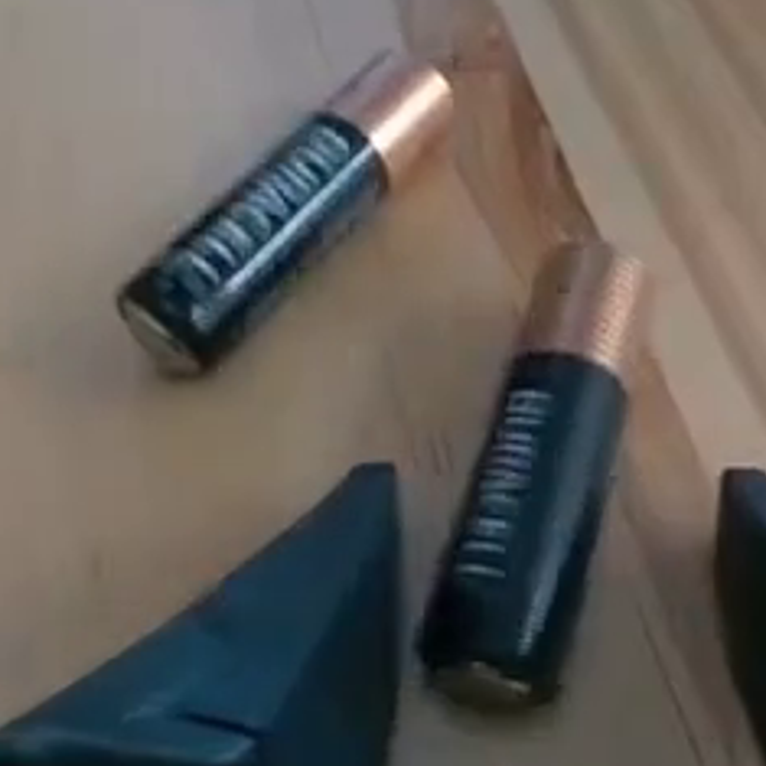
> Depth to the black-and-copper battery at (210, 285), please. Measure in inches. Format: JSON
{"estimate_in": 4.2}
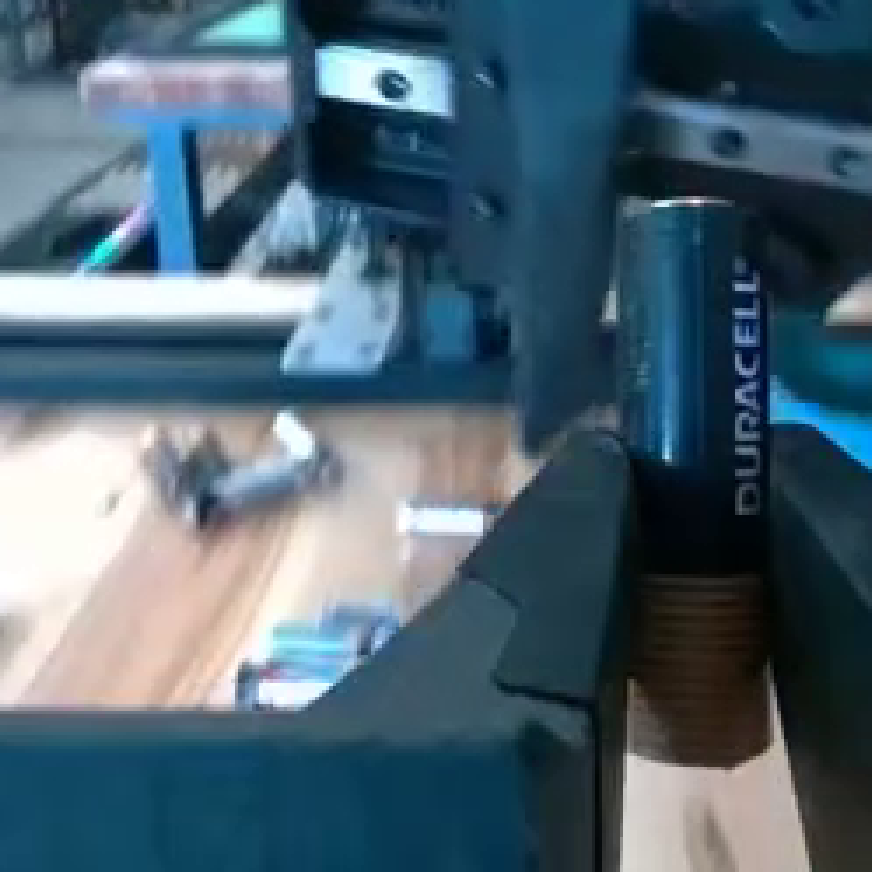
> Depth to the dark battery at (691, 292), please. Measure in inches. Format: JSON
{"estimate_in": 3.8}
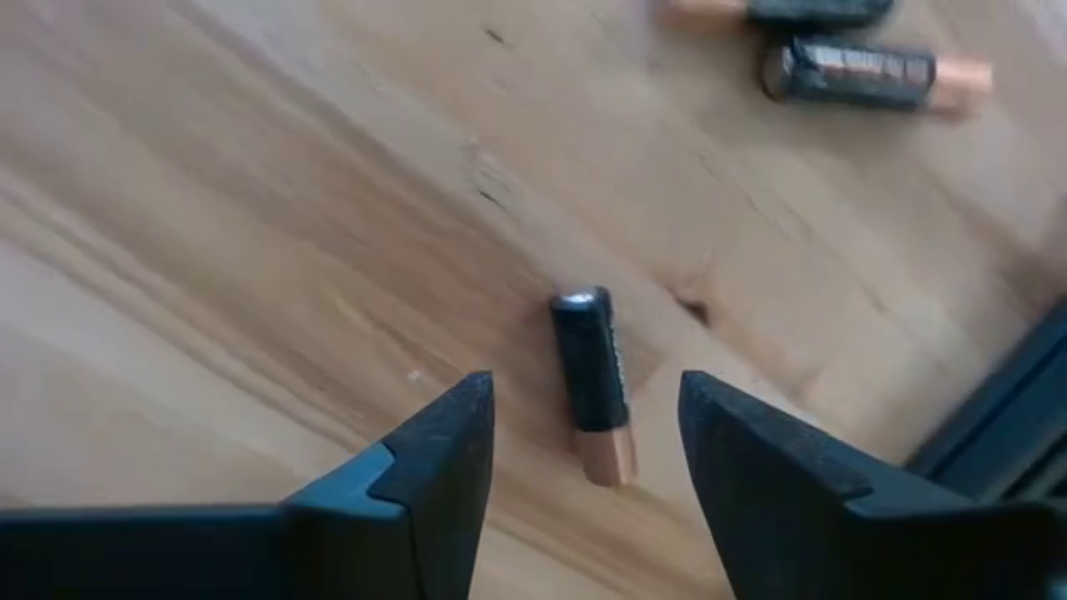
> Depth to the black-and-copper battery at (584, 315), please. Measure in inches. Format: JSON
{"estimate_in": 4.9}
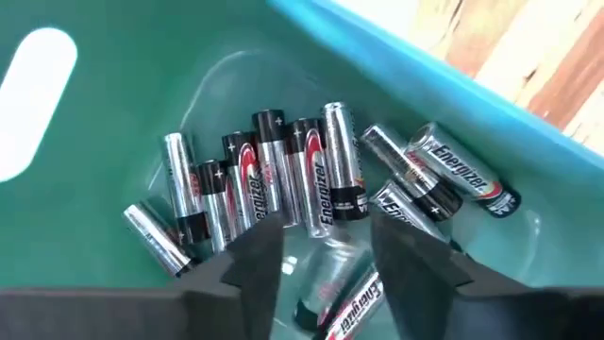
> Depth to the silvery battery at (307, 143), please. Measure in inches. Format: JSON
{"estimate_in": 4.8}
